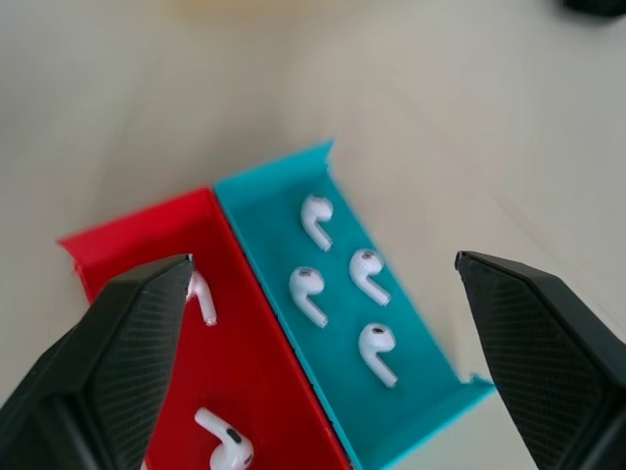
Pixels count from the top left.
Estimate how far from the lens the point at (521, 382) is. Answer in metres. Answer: Approximately 0.074 m
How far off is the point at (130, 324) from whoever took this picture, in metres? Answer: Approximately 0.067 m
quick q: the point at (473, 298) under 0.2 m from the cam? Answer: Yes
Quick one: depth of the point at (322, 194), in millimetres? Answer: Approximately 243 mm
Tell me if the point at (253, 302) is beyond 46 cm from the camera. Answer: No
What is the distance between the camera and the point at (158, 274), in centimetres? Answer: Approximately 8.1 cm
